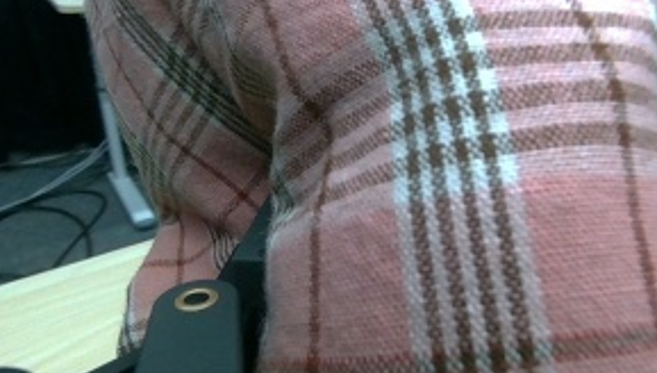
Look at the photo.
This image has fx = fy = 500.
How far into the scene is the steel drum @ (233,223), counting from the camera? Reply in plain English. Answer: I can't see the steel drum here.
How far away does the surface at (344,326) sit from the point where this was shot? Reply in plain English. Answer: Approximately 0.054 meters.
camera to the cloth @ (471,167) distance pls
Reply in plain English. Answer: 0.049 meters or so.
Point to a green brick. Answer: The camera can't see the green brick from here.
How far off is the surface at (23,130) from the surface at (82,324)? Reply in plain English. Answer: 2.068 meters
